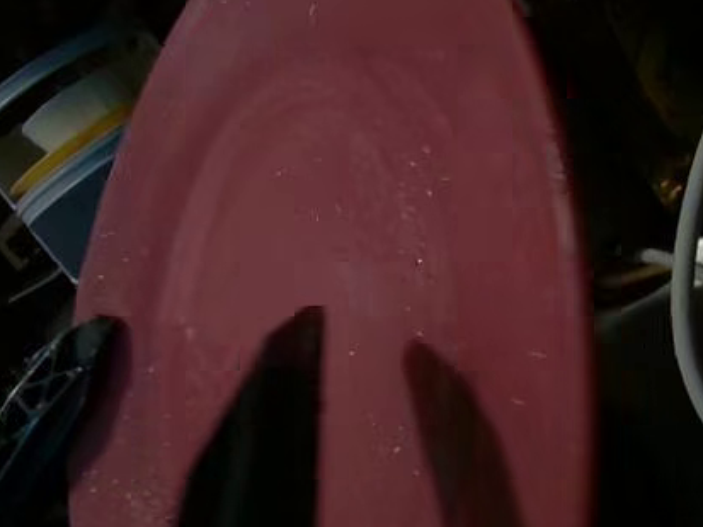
Tell me how far into the scene the spot at (390, 420) sits, measured from the camera. I need it in centimetres. Round it. 12 cm.
depth from camera for the pink plate @ (349, 167)
I need it in centimetres. Round it. 15 cm.
In terms of distance to the camera, which is greater: the spot at (77, 48) or the spot at (92, 289)? The spot at (77, 48).
how far apart the spot at (77, 48) and the pink plate @ (349, 167)
I need it in centimetres. Round it. 61 cm.
